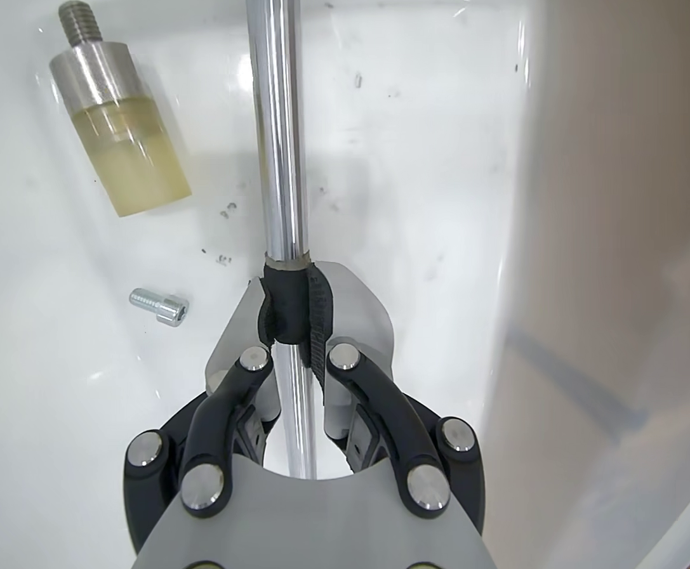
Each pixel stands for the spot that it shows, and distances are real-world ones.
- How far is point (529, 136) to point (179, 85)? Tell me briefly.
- Straight-line distance, point (529, 136) to point (179, 85): 13.2 cm.
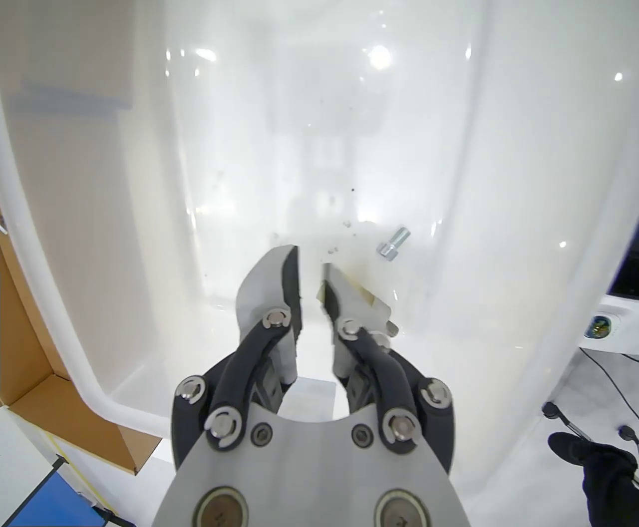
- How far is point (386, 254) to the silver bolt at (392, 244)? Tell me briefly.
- Straight-line distance, point (386, 254) to the silver bolt at (392, 244): 0.8 cm.
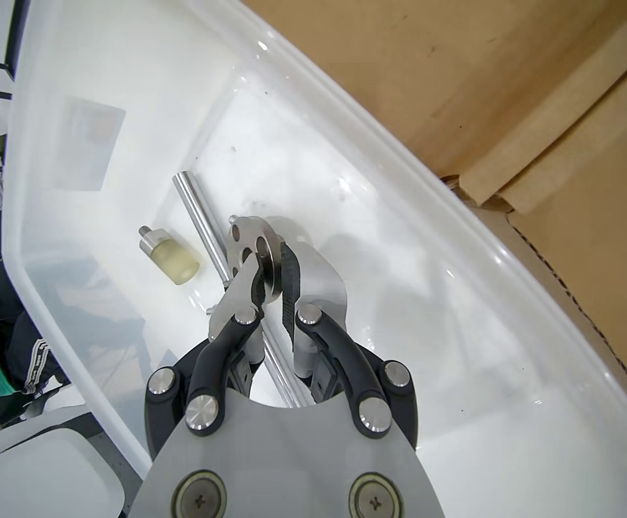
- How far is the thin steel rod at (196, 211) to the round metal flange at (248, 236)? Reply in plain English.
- Straight-line distance, the thin steel rod at (196, 211) to the round metal flange at (248, 236): 7.6 cm.
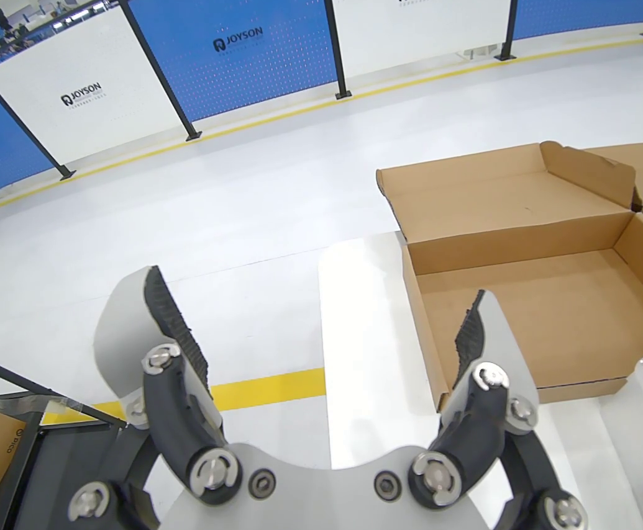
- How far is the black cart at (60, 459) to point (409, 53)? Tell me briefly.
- Straight-line distance, the black cart at (60, 459) to point (409, 53): 309.4 cm.
